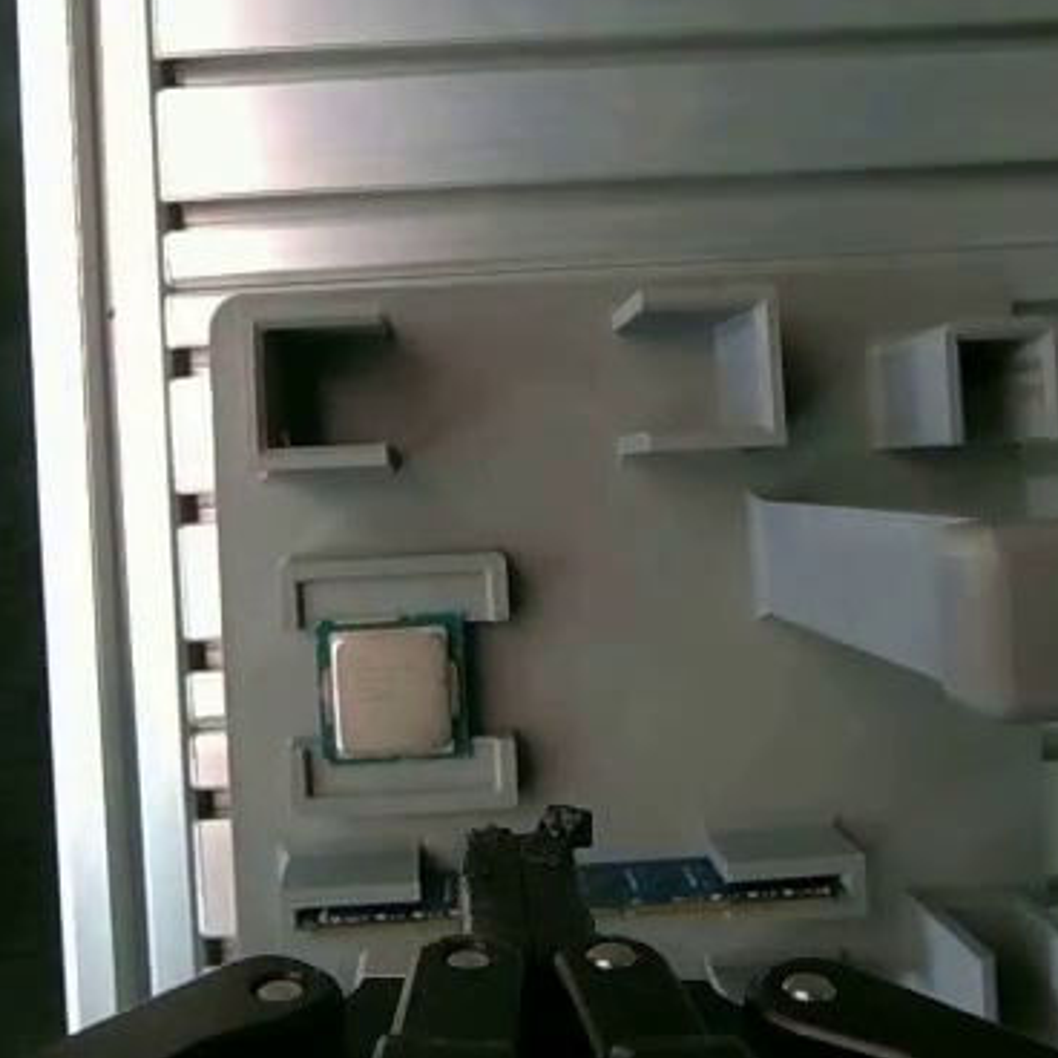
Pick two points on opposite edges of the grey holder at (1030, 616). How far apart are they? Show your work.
Actual size ≈ 2.7 cm
Edges: (950, 693), (962, 518)
Apparent size = √((962 - 950)² + (693 - 518)²) = 175 px
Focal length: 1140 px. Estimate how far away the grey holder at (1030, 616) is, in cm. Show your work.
Distance from the camera = focal length · actual size / apparent size = 1140 · 2.7 / 175 = 17.6 cm
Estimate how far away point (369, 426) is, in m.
0.31
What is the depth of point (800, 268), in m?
0.32
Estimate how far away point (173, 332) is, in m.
0.31
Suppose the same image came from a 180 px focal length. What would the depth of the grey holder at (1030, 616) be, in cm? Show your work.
Distance from the camera = focal length · actual size / apparent size = 180 · 2.7 / 175 = 2.8 cm
